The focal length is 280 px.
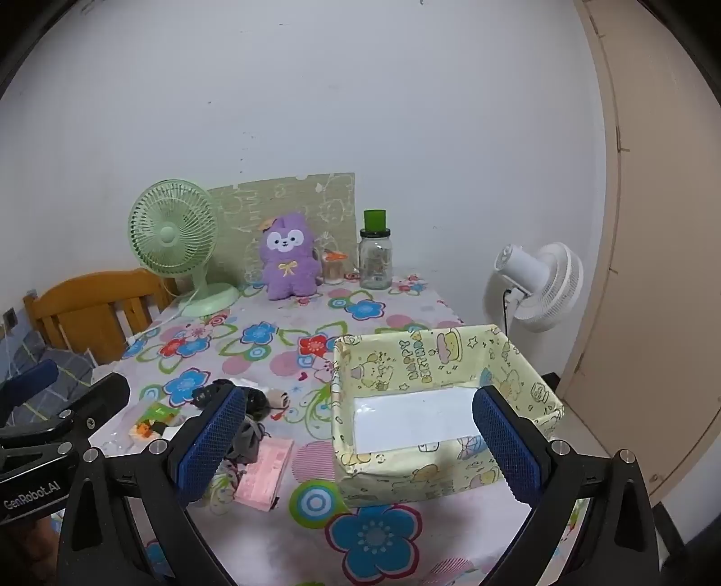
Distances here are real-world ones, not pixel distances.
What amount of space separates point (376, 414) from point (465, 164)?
73.7 centimetres

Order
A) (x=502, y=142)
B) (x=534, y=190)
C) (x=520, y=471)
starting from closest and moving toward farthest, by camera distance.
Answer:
(x=520, y=471)
(x=502, y=142)
(x=534, y=190)

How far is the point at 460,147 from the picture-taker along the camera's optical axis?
67.5 centimetres

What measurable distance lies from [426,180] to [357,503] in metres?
0.765

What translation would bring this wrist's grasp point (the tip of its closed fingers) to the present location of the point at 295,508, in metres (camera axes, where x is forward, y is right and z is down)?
(0.083, -0.062, 0.156)

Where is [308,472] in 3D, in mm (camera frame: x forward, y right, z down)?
(252, -52, 171)

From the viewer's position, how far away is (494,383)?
29.4cm

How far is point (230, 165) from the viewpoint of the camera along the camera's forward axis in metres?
0.615

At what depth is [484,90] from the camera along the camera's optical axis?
1.936 ft

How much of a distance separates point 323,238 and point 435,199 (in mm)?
341

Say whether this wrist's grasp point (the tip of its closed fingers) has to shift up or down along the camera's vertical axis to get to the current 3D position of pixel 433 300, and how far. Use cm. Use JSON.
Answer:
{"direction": "up", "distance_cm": 5.4}

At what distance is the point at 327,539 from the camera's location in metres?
0.183

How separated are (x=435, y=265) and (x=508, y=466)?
80.6cm

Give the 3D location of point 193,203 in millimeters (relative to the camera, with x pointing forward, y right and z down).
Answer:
(461, -332, -212)

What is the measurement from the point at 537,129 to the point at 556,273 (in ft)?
1.698

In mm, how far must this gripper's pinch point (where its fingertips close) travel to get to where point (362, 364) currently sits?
184

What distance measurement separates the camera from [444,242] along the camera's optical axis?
2.623 feet

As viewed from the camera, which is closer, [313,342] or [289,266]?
[313,342]

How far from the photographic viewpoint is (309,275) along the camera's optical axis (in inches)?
25.71

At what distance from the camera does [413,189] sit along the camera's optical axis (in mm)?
719

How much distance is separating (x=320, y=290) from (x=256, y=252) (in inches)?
9.03

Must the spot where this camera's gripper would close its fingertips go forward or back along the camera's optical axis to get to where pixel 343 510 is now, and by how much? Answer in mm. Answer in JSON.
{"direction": "forward", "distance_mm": 82}

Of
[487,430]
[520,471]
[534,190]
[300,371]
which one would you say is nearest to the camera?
[520,471]

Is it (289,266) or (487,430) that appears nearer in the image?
(487,430)

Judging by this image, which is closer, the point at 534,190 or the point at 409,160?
the point at 409,160

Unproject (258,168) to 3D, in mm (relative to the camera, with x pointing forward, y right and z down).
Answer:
(635, -265, -372)

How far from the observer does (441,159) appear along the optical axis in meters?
0.687
